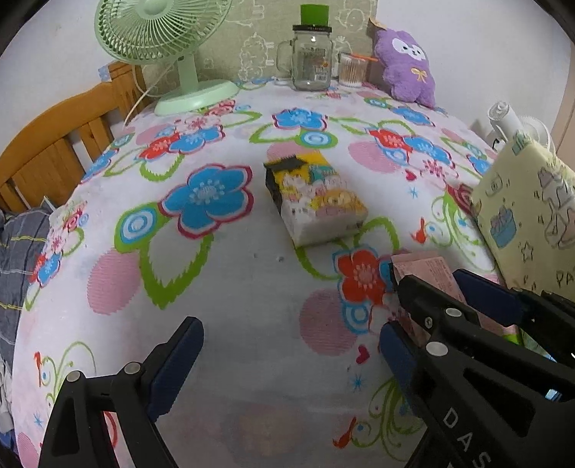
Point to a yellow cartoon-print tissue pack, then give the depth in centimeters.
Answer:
(315, 193), 15.2 centimeters

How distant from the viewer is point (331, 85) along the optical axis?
1.442 ft

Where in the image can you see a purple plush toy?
(407, 66)

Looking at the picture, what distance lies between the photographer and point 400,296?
11.5 cm

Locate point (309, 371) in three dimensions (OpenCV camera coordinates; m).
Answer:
(0.011, 0.068, 0.104)

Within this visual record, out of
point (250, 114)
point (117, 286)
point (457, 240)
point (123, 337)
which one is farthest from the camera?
point (250, 114)

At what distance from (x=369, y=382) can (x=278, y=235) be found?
0.109 metres

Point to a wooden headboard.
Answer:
(50,151)

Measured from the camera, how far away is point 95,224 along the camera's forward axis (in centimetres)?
17.5

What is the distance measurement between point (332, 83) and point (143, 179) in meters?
0.446

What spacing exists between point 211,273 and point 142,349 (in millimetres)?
66

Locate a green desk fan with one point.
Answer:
(165, 36)

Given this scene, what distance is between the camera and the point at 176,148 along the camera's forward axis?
25.3 centimetres

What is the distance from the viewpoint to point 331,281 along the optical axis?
0.137 meters

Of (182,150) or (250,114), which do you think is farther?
(250,114)

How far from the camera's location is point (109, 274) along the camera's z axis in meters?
0.140

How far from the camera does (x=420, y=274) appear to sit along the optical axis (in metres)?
0.121

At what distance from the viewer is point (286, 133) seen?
0.863 ft

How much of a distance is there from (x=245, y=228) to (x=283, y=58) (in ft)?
1.624

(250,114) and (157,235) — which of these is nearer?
(157,235)

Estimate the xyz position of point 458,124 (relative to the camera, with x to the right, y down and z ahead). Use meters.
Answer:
(0.356, -0.241, 0.363)

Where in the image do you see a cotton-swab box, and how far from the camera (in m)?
[352, 68], 0.412 m

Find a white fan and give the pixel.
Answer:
(518, 126)
